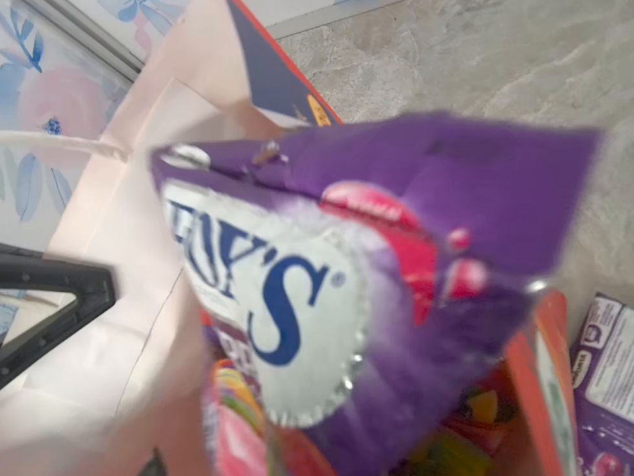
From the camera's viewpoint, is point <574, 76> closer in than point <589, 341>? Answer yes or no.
No

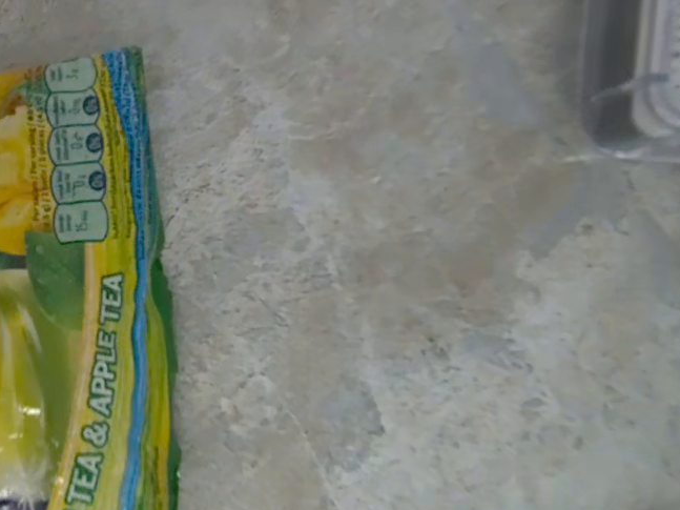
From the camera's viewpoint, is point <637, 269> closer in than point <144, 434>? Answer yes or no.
No

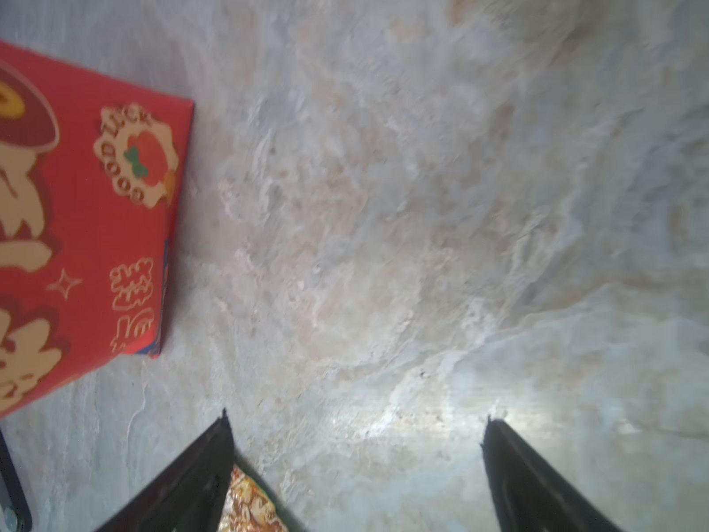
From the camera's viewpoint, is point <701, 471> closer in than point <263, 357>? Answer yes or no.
Yes

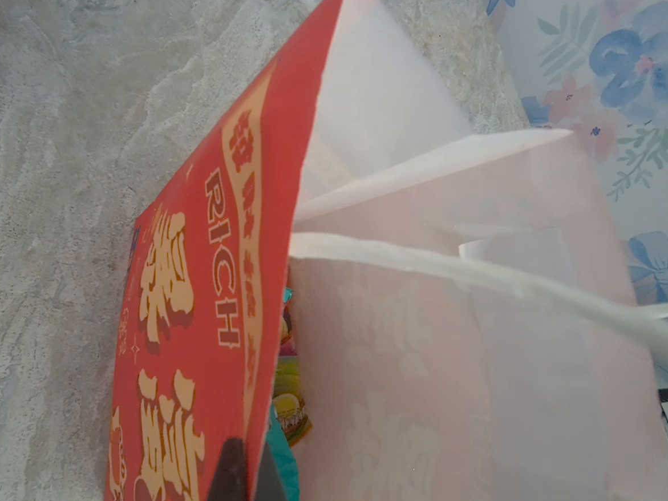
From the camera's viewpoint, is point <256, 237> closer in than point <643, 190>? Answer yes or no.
Yes

